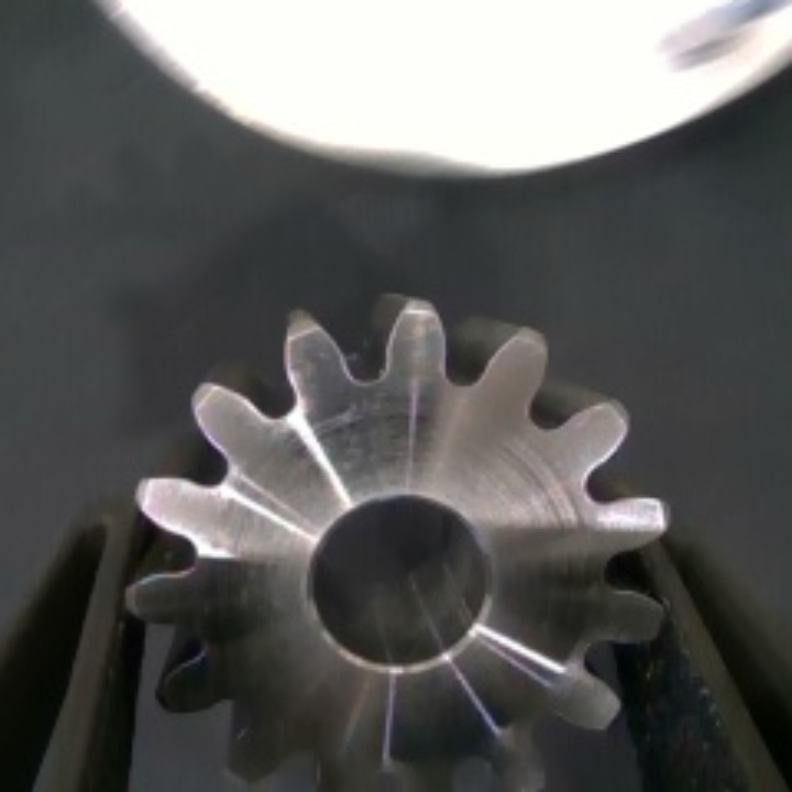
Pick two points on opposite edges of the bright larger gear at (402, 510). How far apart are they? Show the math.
Real size ≈ 4.5 cm
Opposite edges: (377, 778), (423, 305)
Apparent size = √((423 - 377)² + (778 - 305)²) = 475 px
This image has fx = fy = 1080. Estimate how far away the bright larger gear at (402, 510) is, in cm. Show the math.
Depth = focal length × real size / apparent size = 1080 × 4.5 / 475 = 10.2 cm
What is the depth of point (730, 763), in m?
0.085
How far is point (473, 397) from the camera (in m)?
0.098
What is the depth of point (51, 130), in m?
0.163
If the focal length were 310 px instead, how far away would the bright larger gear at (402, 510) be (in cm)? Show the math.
Depth = focal length × real size / apparent size = 310 × 4.5 / 475 = 2.9 cm
